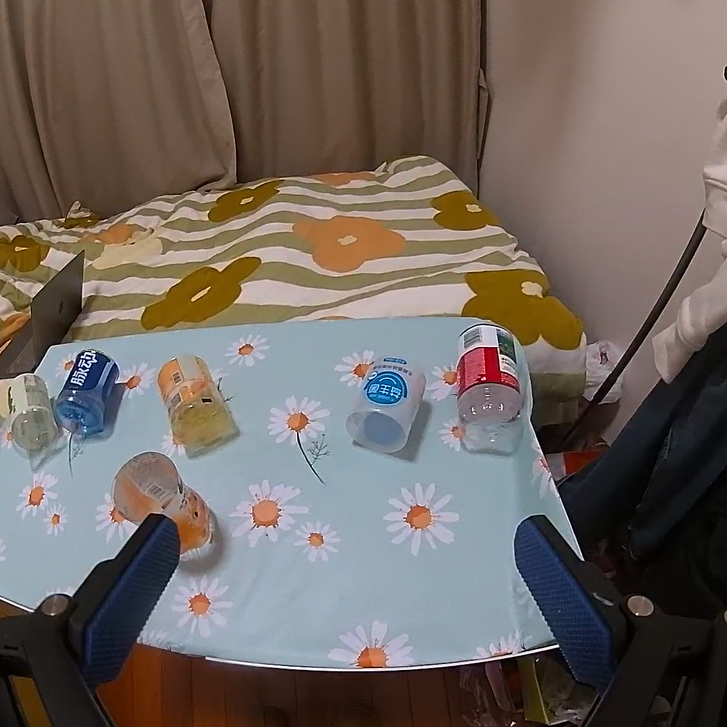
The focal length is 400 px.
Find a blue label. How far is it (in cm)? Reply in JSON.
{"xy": [384, 387], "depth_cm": 35.2}
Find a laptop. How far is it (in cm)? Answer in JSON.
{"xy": [56, 305], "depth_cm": 78.0}
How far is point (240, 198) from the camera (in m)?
1.23
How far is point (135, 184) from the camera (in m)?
1.32
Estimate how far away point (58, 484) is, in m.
0.36
